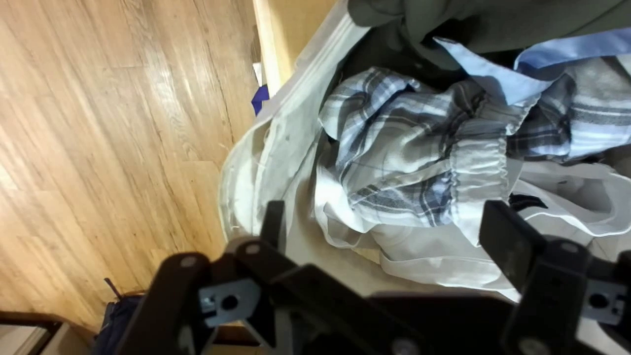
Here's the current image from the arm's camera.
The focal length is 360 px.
Estimate the camera's range to the bag located at (291,147). -> 233 mm
I want to know how far the spot at (258,266) is from the camera. -> 107 mm
What is the depth value of the spot at (440,58)? -> 296 mm
